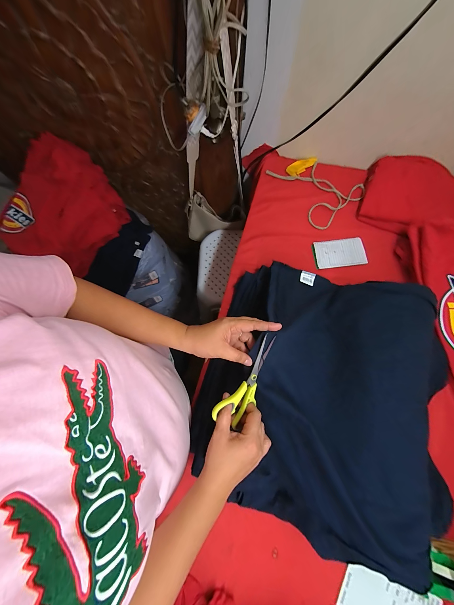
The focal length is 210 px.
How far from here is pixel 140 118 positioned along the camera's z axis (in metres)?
0.636

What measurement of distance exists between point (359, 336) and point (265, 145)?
0.674 meters

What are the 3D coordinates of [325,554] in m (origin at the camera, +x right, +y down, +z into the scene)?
(0.171, 0.434, 0.366)

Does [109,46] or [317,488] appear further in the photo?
[109,46]

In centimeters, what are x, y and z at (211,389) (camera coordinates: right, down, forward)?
(-3.9, 22.2, 54.0)

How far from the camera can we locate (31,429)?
0.530 ft

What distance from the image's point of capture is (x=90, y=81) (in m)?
0.565

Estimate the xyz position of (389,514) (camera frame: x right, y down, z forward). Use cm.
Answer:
(25.5, 33.2, 33.2)

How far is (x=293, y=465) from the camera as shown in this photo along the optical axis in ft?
1.298

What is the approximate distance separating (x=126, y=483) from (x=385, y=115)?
36.53 inches

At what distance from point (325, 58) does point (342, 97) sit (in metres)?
0.093

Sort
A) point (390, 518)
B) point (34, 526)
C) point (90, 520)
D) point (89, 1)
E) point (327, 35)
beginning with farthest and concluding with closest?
point (327, 35)
point (89, 1)
point (390, 518)
point (90, 520)
point (34, 526)

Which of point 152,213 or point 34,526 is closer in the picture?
point 34,526

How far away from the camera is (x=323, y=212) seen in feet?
2.139

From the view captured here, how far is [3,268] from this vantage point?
0.231 meters

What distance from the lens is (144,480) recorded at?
22.9 centimetres

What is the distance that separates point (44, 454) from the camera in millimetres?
166

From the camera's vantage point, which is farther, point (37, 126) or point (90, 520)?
point (37, 126)

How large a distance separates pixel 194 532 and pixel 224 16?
0.830 meters

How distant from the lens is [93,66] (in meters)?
0.533

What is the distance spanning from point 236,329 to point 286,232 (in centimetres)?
40.0

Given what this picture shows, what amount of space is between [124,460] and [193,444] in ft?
1.031

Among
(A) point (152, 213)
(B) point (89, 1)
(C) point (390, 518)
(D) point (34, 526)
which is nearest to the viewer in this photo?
(D) point (34, 526)
